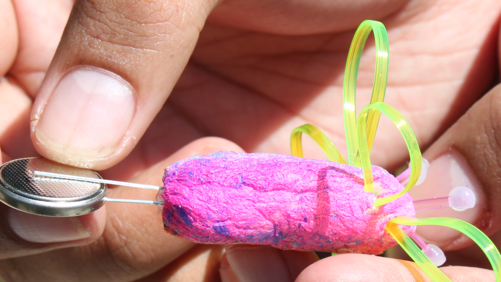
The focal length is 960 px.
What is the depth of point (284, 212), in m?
0.168
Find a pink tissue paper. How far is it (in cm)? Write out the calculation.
Location: (279, 204)
Endpoints: (164, 193), (413, 214)
Size in the image = sqrt((413 - 164)**2 + (214 - 193)**2) = 250 px
True size ~ 4.4 cm
Distance from the camera = focal length * true size / size in the image = 960 * 4.4 / 250 = 16.9 cm
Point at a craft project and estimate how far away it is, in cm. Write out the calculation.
Location: (291, 203)
Endpoints: (3, 166), (485, 235)
Size in the image = sqrt((485 - 3)**2 + (235 - 166)**2) = 487 px
True size ~ 8.6 cm
Distance from the camera = focal length * true size / size in the image = 960 * 8.6 / 487 = 17.0 cm
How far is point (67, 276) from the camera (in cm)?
19.4
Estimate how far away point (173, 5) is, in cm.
15.9
